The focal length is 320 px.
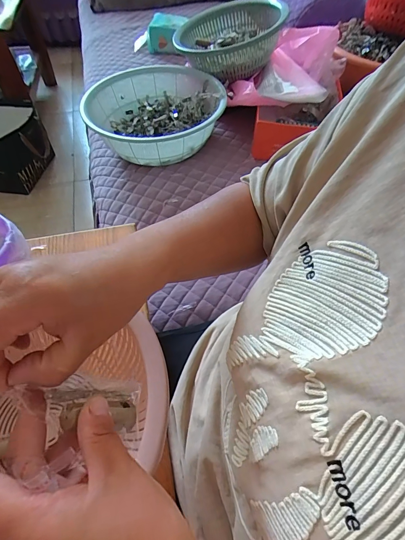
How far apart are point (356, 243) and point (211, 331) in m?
0.286

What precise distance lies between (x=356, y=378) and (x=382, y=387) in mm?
14

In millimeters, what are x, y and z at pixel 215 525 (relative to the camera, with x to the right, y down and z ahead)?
(12, 227, 288)

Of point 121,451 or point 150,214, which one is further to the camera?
point 150,214

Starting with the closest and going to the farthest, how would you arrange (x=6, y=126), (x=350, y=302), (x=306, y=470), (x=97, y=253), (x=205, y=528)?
(x=306, y=470) → (x=350, y=302) → (x=97, y=253) → (x=205, y=528) → (x=6, y=126)

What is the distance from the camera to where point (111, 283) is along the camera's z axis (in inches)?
8.22

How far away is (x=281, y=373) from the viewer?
8.60 inches

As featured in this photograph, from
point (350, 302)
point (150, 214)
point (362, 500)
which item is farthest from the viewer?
point (150, 214)

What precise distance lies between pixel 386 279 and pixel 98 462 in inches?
7.59

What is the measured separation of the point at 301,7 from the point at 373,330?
1376 millimetres

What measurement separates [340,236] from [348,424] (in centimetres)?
11.6

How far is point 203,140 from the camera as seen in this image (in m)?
0.725

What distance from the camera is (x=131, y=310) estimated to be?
225 mm

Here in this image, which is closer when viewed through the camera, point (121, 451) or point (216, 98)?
point (121, 451)

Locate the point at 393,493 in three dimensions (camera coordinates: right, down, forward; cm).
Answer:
(8.9, 10.4, 15.1)

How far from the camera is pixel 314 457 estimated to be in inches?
7.11

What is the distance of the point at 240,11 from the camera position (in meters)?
0.816

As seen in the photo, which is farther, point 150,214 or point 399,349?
point 150,214

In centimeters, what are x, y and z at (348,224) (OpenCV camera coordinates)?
(9.8, -3.1, 21.8)

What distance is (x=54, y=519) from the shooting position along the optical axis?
0.148 meters

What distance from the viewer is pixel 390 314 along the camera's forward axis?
0.596ft

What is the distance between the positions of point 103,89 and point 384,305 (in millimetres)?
842

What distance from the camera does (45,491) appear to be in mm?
158
